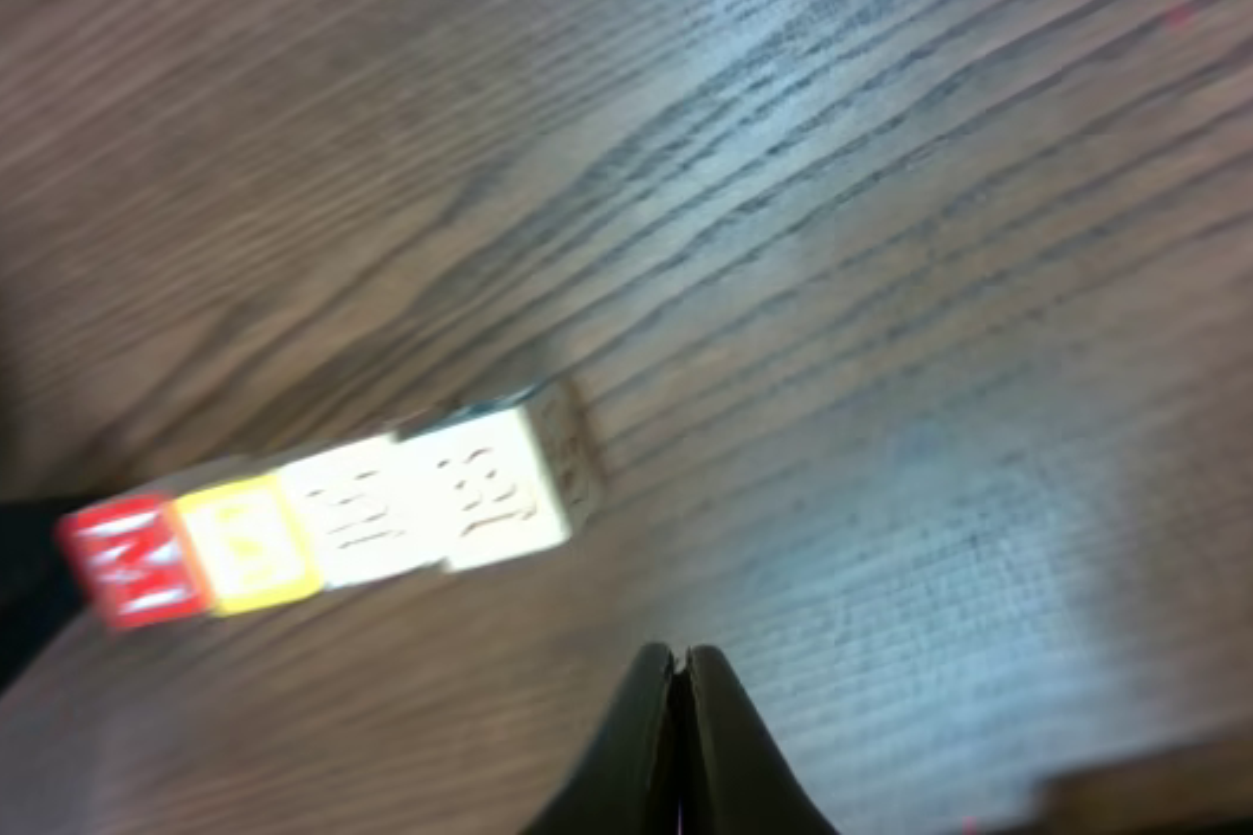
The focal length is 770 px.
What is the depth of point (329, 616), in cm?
21.2
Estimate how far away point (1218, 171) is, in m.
0.146
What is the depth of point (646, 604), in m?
0.192
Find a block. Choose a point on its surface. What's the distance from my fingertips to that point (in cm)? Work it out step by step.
Where the fingertips would meet: pixel (674, 687), depth ≈ 9.5 cm
Block: pixel (124, 540), depth ≈ 18.1 cm
Ahead = object depth - fingertip depth = 18.1 - 9.5 = 8.6 cm
Right of the fingertips ≈ -13.1 cm
Down from the fingertips ≈ -0.3 cm
Distance = √(ahead² + right² + down²) = √(8.6² + (-13.1)² + (-0.3)²) = 15.7 cm
